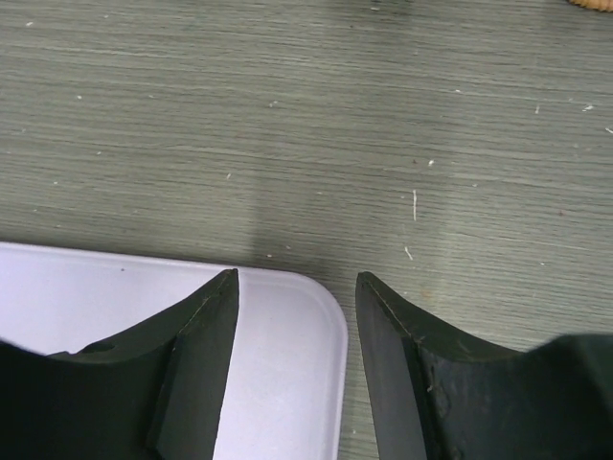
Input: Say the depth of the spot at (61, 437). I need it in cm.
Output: 4.6 centimetres
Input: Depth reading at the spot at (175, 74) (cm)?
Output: 21.7 centimetres
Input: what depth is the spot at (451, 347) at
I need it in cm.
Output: 7.3 centimetres
